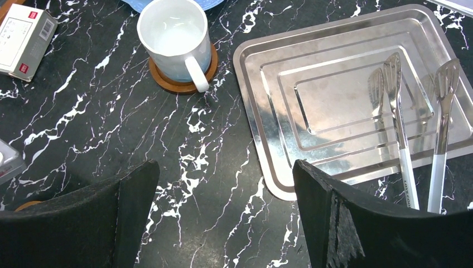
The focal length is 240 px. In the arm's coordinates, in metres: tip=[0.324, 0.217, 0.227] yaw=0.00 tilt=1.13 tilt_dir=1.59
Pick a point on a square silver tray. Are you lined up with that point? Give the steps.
Square silver tray: at (304, 68)
Where the gripper would land if lowered vertically: (235, 185)
Offset right in the image ≈ 0.115 m
Offset up in the image ≈ 0.186 m
Image right, in the arm's axes = (cos(yaw), sin(yaw)) = (cos(0.00), sin(0.00)) = (1.000, 0.000)
Image up, in the arm's axes = (-sin(yaw), cos(yaw)) = (0.000, 1.000)
Move = offset right · image right + offset up · image up = 0.115 · (1.000, 0.000) + 0.186 · (0.000, 1.000) = (0.115, 0.186) m
Target = tip + move = (0.324, 0.217) + (0.115, 0.186) = (0.439, 0.403) m
Length of the move = √(0.115² + 0.186²) = 0.219 m
Lined up (within 0.02 m)? 0.219 ≥ 0.02, so no
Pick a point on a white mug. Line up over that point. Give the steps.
White mug: at (171, 27)
Where the gripper would land if lowered vertically: (235, 185)
Offset right in the image ≈ -0.078 m
Offset up in the image ≈ 0.196 m
Image right, in the arm's axes = (cos(yaw), sin(yaw)) = (cos(0.00), sin(0.00)) = (1.000, 0.000)
Image up, in the arm's axes = (-sin(yaw), cos(yaw)) = (0.000, 1.000)
Move = offset right · image right + offset up · image up = -0.078 · (1.000, 0.000) + 0.196 · (0.000, 1.000) = (-0.078, 0.196) m
Target = tip + move = (0.324, 0.217) + (-0.078, 0.196) = (0.246, 0.413) m
Length of the move = √((-0.078)² + 0.196²) = 0.211 m
Already lined up (within 0.02 m)? 0.211 ≥ 0.02, so no
